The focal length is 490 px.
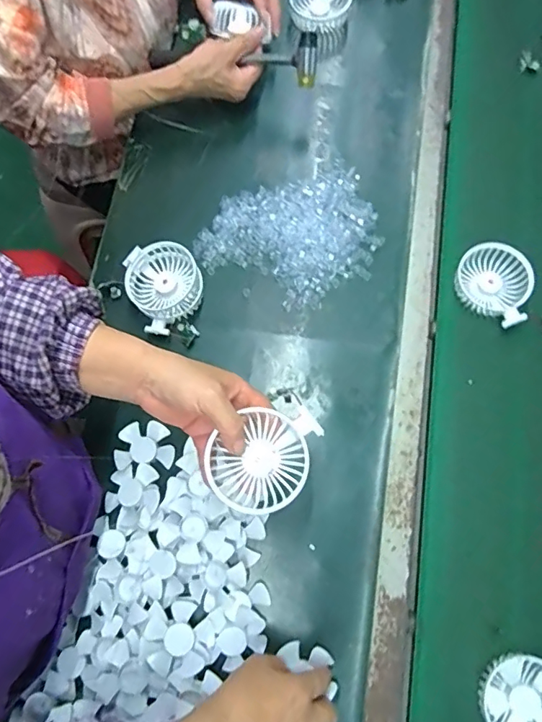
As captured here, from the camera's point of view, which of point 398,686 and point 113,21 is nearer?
point 398,686

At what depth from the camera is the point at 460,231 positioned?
812 millimetres

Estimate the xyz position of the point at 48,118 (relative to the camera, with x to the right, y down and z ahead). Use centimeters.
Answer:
(-29.0, -31.4, 65.9)

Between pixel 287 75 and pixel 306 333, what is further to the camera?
pixel 287 75

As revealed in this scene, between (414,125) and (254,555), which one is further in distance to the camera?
(414,125)

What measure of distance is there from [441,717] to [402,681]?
5.0cm

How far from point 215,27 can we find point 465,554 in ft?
2.491

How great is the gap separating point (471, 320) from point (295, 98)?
436 millimetres

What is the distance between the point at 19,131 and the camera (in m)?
0.670

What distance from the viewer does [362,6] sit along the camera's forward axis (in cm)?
82.5

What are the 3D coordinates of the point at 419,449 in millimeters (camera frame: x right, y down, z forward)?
(179, 109, 597)

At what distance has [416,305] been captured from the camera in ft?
2.095

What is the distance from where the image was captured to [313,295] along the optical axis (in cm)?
64.8

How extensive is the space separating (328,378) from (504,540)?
0.278 m

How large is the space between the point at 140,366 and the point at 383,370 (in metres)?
0.319

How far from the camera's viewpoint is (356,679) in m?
0.507

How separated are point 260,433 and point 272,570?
19.7 cm

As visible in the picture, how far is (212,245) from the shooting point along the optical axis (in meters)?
0.671

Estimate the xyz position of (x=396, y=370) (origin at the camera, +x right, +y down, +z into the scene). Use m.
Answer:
(0.155, 0.013, 0.615)

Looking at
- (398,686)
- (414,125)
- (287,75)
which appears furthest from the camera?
(287,75)

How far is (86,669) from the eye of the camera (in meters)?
0.503

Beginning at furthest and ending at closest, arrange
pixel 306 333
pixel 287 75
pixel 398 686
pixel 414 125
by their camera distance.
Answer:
pixel 287 75 → pixel 414 125 → pixel 306 333 → pixel 398 686

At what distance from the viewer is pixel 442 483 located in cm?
58.9
